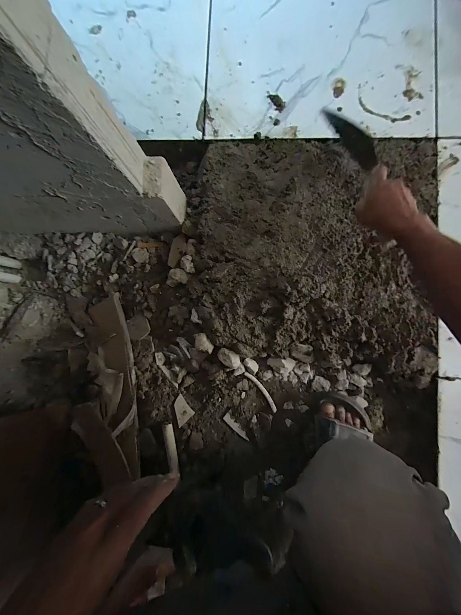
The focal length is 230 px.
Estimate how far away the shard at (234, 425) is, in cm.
53.5
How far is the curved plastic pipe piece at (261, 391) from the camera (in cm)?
53.9
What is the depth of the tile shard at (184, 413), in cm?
53.8
